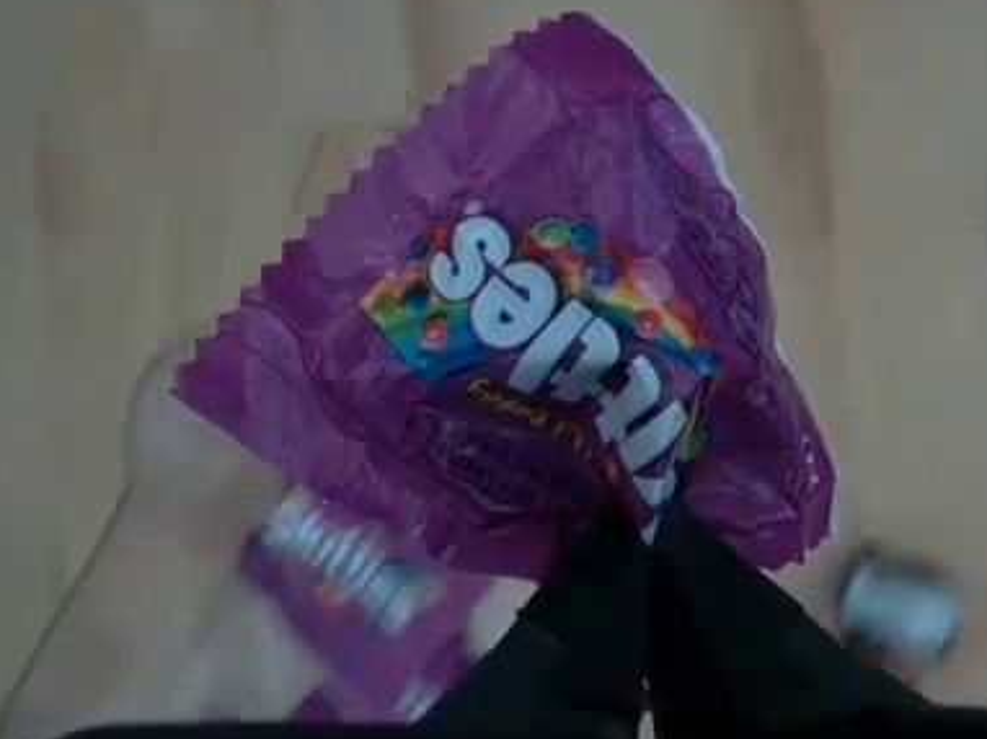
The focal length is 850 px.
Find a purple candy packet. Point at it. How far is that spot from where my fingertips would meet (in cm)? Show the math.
Where the fingertips would meet: pixel (619, 538), depth ≈ 10.9 cm
Purple candy packet: pixel (492, 363), depth ≈ 10.1 cm
Ahead = object depth - fingertip depth = 10.1 - 10.9 = -0.8 cm
Right of the fingertips ≈ -1.6 cm
Down from the fingertips ≈ -2.2 cm
Total distance = √(ahead² + right² + down²) = √((-0.8)² + (-1.6)² + (-2.2)²) = 2.8 cm
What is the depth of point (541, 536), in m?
0.106
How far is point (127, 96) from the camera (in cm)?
29.9
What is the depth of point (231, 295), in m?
0.294
